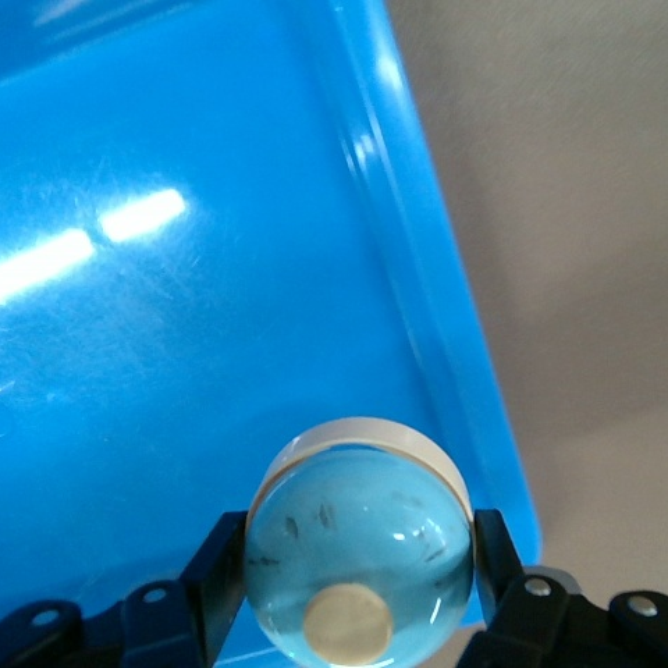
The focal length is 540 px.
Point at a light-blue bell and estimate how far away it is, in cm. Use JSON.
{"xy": [361, 555], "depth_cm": 12.0}
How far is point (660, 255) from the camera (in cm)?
19.6
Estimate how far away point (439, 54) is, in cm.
17.6
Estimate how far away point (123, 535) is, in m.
0.233
